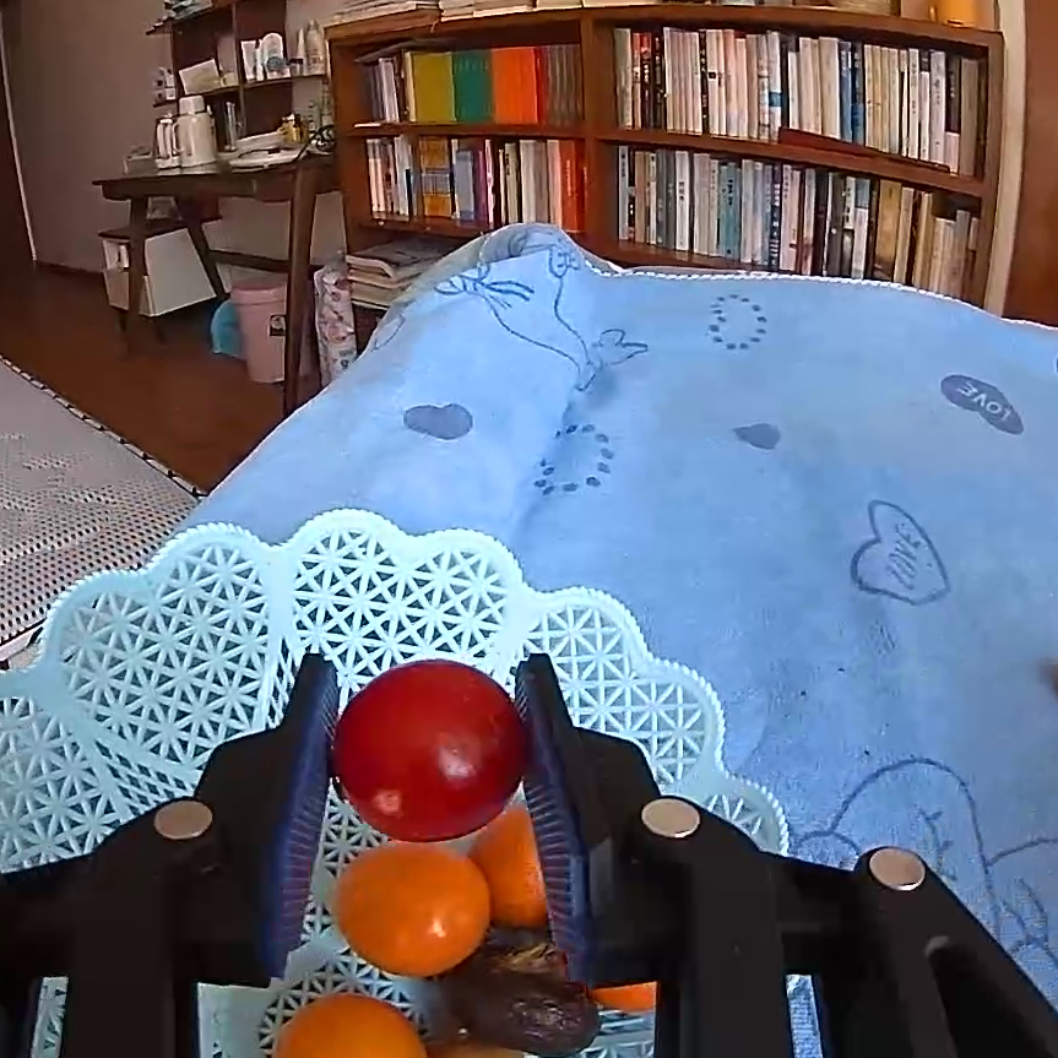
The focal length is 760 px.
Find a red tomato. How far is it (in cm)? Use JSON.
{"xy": [430, 739], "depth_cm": 10.1}
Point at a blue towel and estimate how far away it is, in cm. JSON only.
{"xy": [873, 508], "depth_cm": 35.4}
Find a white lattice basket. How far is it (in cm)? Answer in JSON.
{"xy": [158, 662], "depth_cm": 20.1}
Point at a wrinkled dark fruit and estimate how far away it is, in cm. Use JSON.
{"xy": [513, 994], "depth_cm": 14.9}
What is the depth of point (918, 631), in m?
0.279
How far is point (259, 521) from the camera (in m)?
0.300
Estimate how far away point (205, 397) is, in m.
2.435
